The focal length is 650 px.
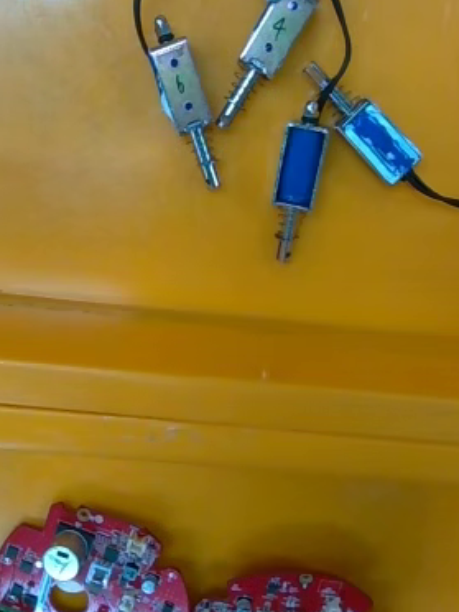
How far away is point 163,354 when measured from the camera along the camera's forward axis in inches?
8.50

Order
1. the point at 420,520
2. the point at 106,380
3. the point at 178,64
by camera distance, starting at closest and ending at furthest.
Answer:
the point at 106,380 < the point at 178,64 < the point at 420,520

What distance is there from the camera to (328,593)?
279mm

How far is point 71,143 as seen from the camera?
24.4cm

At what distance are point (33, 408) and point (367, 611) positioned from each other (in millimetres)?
183

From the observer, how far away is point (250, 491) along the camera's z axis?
0.28 m

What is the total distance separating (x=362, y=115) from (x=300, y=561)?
19.1 cm

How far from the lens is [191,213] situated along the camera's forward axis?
0.830 feet

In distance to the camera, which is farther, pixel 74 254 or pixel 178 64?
pixel 74 254

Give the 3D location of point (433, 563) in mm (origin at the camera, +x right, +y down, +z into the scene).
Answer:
(93, 118, 294)

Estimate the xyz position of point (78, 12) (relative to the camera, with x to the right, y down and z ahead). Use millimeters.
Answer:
(-54, -105, 234)

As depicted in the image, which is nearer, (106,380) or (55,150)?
(106,380)

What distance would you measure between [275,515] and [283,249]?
0.12m

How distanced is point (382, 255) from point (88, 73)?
13.2 cm

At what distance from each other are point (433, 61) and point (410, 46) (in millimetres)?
10

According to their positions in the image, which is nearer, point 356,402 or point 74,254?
point 356,402

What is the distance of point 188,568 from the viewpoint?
0.939ft

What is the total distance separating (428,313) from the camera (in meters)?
0.27

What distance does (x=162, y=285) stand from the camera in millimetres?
258

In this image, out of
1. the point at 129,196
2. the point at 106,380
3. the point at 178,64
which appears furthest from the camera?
the point at 129,196

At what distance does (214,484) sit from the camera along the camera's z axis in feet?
0.91

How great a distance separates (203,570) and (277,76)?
211mm

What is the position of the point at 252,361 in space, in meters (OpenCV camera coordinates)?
(0.008, 0.019, 0.221)
